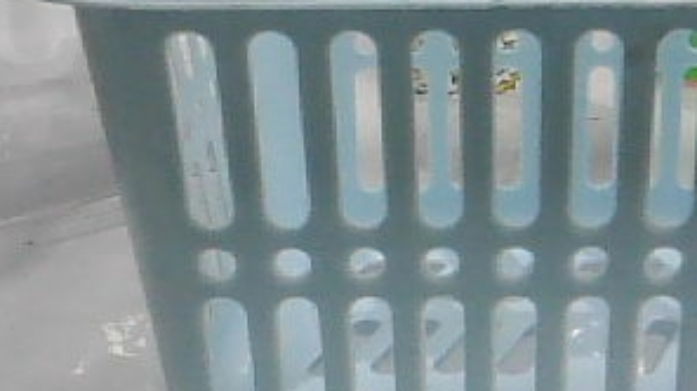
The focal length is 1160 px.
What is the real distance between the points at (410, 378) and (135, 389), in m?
0.140
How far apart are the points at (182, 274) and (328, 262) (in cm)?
3.9
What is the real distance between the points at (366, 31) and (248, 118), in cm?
3.7
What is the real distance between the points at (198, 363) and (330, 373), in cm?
3.6
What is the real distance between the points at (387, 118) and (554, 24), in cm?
4.6
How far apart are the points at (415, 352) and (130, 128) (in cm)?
9.3
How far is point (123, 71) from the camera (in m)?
0.277
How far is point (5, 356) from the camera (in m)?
0.423
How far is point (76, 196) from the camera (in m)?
0.539
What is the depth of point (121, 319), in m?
0.444
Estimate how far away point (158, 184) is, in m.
0.288
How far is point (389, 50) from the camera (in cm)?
26.9
